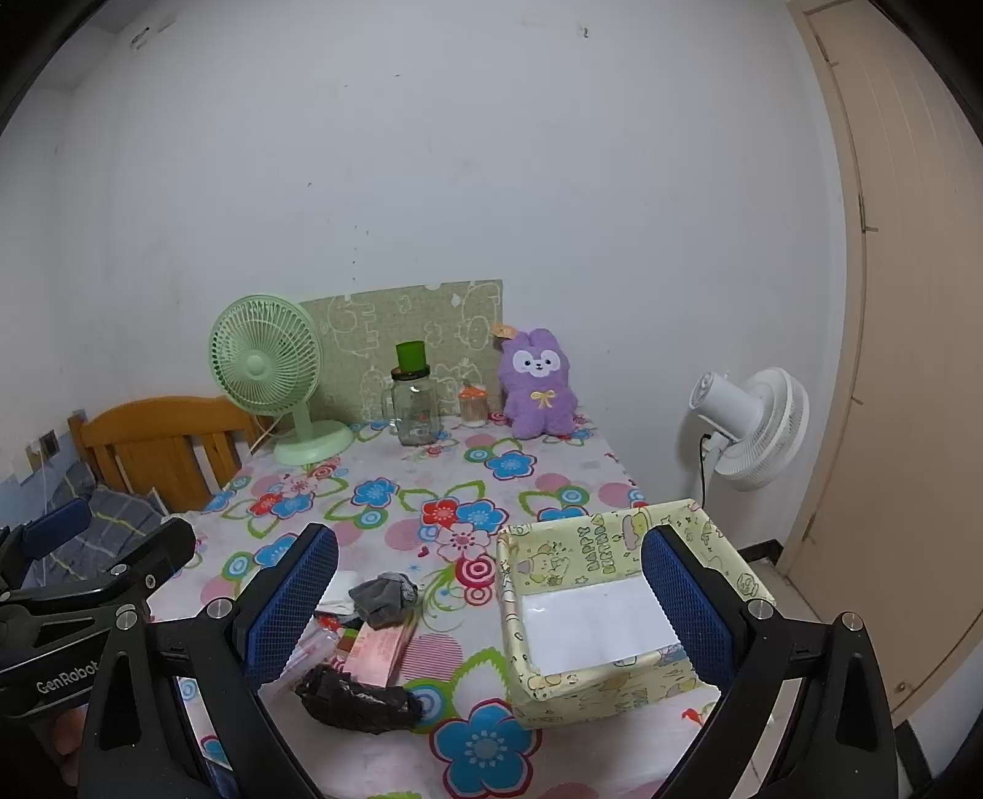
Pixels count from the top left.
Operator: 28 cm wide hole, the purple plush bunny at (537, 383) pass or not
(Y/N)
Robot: Y
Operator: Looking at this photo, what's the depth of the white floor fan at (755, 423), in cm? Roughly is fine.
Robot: 66 cm
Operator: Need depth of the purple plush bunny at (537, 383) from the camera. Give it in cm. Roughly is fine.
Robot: 70 cm
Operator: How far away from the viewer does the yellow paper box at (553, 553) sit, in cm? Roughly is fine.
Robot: 33 cm
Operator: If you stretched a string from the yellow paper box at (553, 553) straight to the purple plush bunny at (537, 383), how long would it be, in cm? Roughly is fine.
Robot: 41 cm
